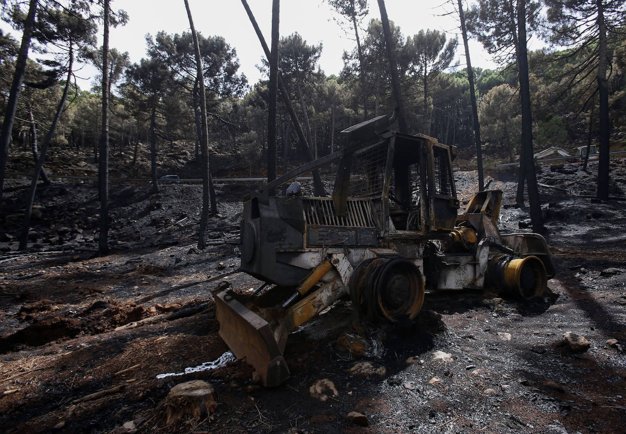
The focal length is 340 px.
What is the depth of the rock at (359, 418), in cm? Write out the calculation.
Endpoints: (346, 416), (369, 422)
True span ≈ 16.9 cm
Apparent span = √((369 − 346)² + (422 − 416)²) = 24 px
Distance from the camera = focal length × true span / apparent span = 340 × 16.9 / 24 = 239.4 cm
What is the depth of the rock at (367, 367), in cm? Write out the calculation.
Endpoints: (348, 370), (386, 372)
True span ≈ 37.7 cm
Apparent span = √((386 − 348)² + (372 − 370)²) = 38 px
Distance from the camera = focal length × true span / apparent span = 340 × 37.7 / 38 = 337.3 cm
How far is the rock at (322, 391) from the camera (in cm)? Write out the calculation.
Endpoints: (310, 394), (335, 386)
True span ≈ 23.1 cm
Apparent span = √((335 − 310)² + (394 − 386)²) = 26 px
Distance from the camera = focal length × true span / apparent span = 340 × 23.1 / 26 = 302.1 cm
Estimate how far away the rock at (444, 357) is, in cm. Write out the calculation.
Endpoints: (432, 355), (452, 358)
True span ≈ 20.8 cm
Apparent span = √((452 − 432)² + (358 − 355)²) = 20 px
Distance from the camera = focal length × true span / apparent span = 340 × 20.8 / 20 = 353.6 cm
